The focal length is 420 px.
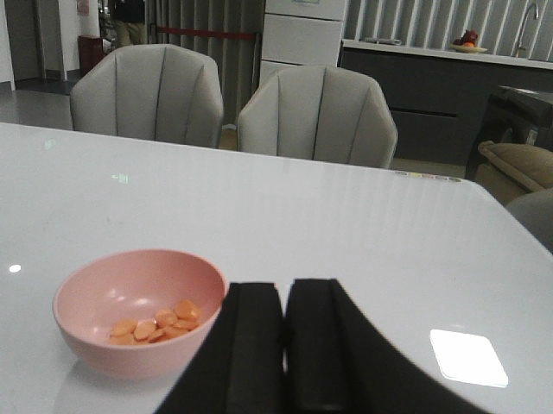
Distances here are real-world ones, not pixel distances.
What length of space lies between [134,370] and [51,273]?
203 mm

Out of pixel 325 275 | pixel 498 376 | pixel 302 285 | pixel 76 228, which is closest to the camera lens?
pixel 302 285

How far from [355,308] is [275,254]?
444mm

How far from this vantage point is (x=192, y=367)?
0.078m

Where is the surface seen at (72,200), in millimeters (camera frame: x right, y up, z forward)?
(-295, -5, 627)

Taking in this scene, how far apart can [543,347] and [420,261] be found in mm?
167

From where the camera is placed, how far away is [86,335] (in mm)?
360

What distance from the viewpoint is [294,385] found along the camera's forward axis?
0.081 m

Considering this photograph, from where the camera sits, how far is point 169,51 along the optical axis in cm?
139.5

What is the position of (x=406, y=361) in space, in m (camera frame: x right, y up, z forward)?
(0.024, -0.030, 0.078)

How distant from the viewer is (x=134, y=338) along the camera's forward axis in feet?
1.220

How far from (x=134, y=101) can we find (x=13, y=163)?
68.9 centimetres

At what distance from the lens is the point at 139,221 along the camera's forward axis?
58.7cm

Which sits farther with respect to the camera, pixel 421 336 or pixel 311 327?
pixel 421 336

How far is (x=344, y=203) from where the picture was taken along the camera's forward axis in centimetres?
71.8

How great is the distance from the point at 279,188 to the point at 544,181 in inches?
37.33

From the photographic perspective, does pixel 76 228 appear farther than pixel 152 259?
Yes

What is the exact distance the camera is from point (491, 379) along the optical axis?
1.228ft

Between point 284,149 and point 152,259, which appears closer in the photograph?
point 152,259

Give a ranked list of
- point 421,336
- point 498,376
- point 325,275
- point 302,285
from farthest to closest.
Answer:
1. point 325,275
2. point 421,336
3. point 498,376
4. point 302,285

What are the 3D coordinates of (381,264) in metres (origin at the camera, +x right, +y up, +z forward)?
(0.136, -0.086, 0.541)

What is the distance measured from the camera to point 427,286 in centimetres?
50.5
